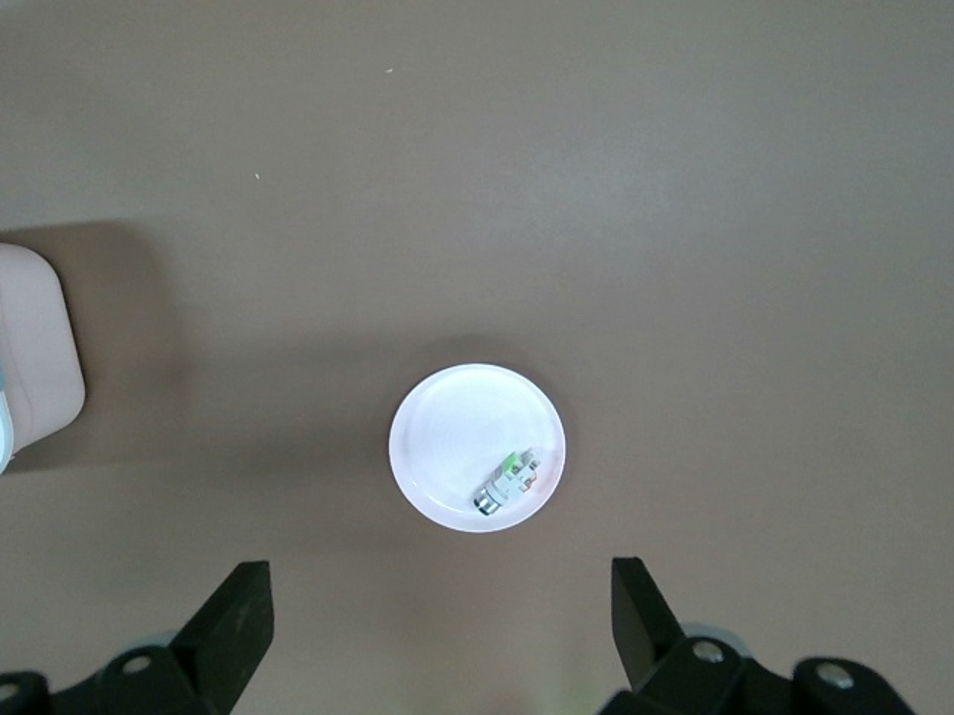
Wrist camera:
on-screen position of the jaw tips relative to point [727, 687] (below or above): Above.
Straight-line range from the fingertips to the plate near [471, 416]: 44.7 centimetres.
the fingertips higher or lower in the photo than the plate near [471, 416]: Lower.
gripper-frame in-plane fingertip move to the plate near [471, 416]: 0.6 centimetres to the right and 5.2 centimetres down.
